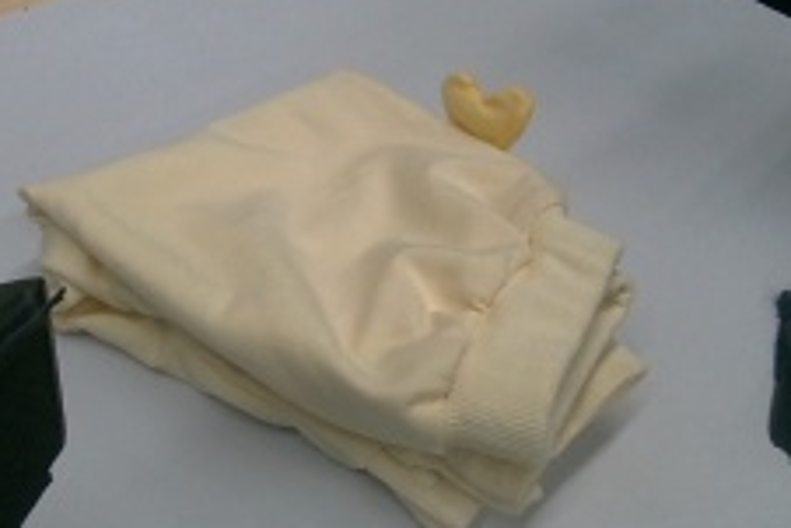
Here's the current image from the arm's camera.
Question: Can I get the width of the cream cloth? Measure in centimeters. Round it.
Answer: 19

Question: Can you tell how far the cream cloth is from the camera? Measure in centimeters. Round it.
Answer: 27

